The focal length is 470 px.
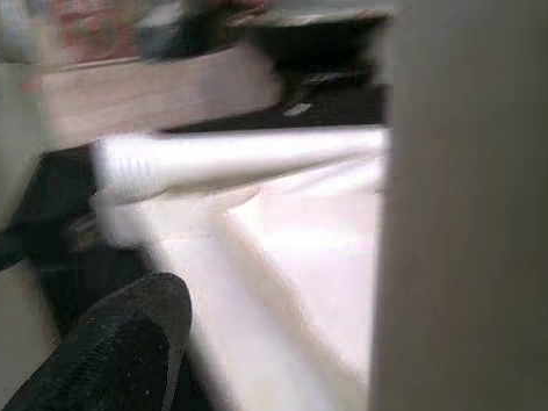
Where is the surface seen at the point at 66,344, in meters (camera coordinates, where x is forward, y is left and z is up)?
(0.070, 0.031, -0.021)

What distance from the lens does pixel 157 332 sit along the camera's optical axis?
0.270 ft

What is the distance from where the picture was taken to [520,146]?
6.8 cm

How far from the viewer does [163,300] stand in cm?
8.6

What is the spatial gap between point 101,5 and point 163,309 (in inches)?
41.87

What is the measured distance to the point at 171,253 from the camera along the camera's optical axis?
1.065ft

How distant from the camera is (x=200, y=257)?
316mm

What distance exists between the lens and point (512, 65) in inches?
2.69

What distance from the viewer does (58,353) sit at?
6.9 centimetres

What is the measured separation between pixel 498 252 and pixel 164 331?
5.9 cm

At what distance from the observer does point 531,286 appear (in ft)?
0.23

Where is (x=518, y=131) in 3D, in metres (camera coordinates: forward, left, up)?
(0.068, -0.036, 0.011)

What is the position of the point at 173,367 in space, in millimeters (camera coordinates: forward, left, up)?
(90, 19, -31)

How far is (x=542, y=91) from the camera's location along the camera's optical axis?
2.53 inches

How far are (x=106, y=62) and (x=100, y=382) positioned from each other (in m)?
1.07
